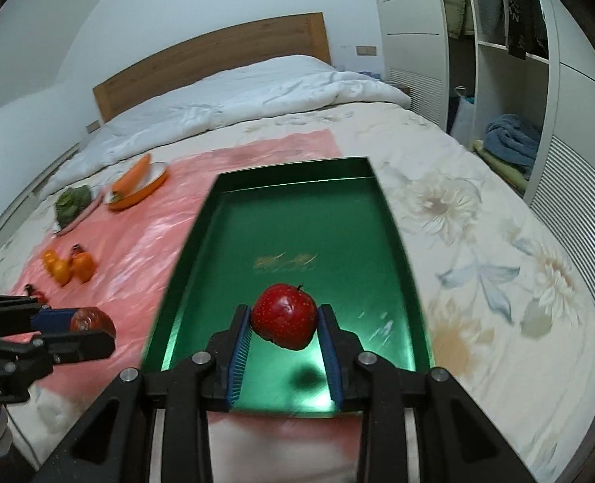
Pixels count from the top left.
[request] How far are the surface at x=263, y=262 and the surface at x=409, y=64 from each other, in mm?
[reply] My estimate is 1745 mm.
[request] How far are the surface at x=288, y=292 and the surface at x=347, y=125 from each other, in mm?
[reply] My estimate is 526 mm.
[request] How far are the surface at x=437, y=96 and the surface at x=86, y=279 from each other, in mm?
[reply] My estimate is 1701 mm.
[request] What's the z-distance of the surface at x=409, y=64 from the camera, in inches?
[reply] It's roughly 47.7 in from the lens.
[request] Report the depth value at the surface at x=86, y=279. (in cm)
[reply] It's about 26.9 cm away.
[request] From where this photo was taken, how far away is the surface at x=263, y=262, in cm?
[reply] Around 25.1 cm.
